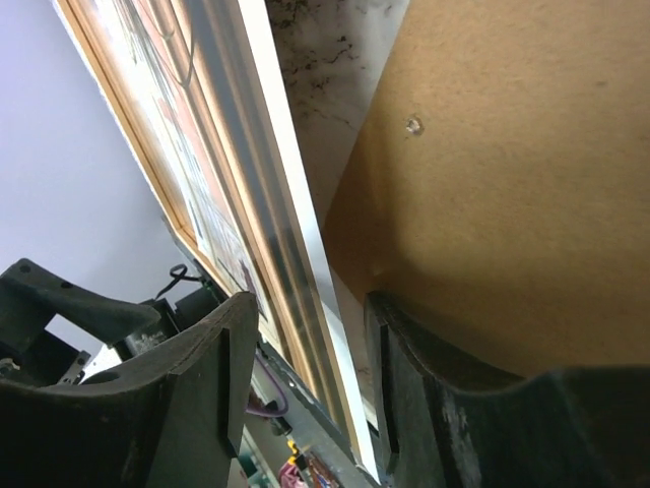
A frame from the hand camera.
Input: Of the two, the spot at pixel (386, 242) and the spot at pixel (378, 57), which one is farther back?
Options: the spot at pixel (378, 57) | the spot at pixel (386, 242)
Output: the spot at pixel (386, 242)
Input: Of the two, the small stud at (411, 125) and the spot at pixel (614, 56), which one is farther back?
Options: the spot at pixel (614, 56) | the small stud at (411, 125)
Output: the small stud at (411, 125)
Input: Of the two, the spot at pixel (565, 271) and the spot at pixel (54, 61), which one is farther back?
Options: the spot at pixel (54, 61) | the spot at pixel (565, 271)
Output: the spot at pixel (54, 61)
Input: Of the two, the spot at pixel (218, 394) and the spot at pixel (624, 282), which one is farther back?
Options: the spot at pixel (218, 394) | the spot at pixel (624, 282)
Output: the spot at pixel (218, 394)
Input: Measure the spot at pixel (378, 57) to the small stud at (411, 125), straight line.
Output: 1.9 cm
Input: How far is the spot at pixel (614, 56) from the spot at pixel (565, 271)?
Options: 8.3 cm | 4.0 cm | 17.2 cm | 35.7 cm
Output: 4.0 cm
